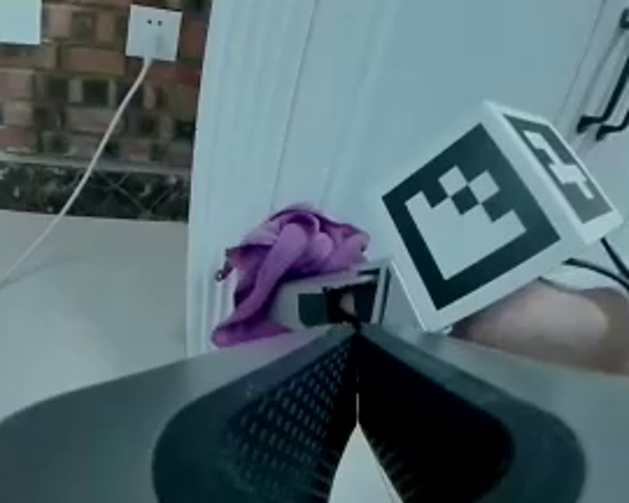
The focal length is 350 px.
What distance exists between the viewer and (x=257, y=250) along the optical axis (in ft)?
0.715

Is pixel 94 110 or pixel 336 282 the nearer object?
pixel 336 282

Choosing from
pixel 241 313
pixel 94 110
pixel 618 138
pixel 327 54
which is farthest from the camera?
pixel 94 110

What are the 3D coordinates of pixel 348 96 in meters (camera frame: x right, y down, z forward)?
(0.019, -0.088, 0.187)

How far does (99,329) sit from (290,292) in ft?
1.556

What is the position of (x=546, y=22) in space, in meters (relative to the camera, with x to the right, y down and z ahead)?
(0.167, -0.158, 0.183)

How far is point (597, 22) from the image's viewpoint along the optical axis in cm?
18.9

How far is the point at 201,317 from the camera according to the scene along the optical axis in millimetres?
284

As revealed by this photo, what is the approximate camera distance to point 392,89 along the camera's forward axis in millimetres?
194

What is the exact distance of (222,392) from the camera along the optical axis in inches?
3.04

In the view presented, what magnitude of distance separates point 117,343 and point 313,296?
471 mm

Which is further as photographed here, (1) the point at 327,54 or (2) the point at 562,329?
(1) the point at 327,54

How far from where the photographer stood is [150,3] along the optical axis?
17.91 inches

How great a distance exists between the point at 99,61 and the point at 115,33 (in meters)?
0.059

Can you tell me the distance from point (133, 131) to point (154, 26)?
201 mm

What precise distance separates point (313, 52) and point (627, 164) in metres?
0.416

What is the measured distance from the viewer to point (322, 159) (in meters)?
0.211

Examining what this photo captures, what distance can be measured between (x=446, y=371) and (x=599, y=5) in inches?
12.14

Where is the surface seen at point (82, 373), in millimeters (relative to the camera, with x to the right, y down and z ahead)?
(-335, 191, 482)

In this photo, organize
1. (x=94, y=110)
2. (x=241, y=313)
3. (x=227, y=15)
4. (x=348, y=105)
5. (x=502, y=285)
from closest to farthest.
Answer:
(x=502, y=285) → (x=227, y=15) → (x=348, y=105) → (x=241, y=313) → (x=94, y=110)

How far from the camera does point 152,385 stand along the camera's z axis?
7.9cm

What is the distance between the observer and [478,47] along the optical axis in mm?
187

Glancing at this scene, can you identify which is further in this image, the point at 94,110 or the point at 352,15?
the point at 94,110
